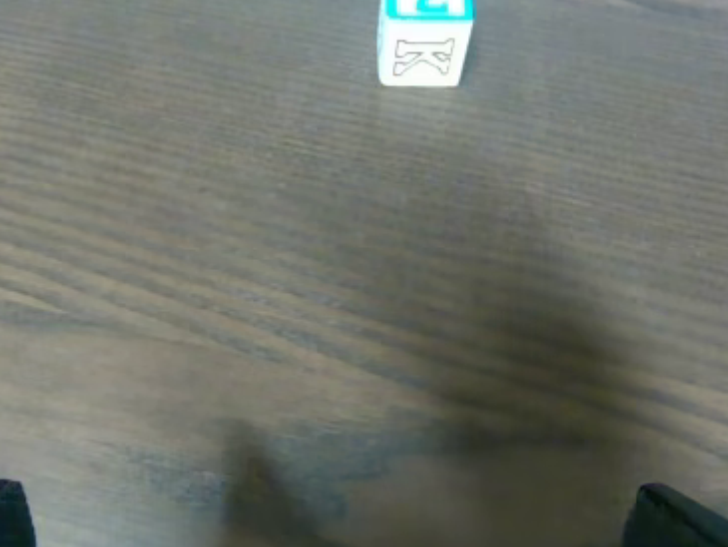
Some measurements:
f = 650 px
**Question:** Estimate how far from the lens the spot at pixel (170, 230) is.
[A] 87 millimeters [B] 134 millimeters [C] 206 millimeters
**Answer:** C

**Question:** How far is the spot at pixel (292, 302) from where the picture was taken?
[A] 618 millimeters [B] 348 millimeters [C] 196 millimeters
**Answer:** C

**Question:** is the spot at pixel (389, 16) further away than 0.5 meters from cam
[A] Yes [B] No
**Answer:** B

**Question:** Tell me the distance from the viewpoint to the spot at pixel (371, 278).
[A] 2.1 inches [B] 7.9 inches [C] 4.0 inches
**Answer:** B

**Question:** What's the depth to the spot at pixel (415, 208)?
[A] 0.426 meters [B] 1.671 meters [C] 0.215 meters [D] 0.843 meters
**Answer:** C

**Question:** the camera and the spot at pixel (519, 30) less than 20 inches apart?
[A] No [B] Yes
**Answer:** B

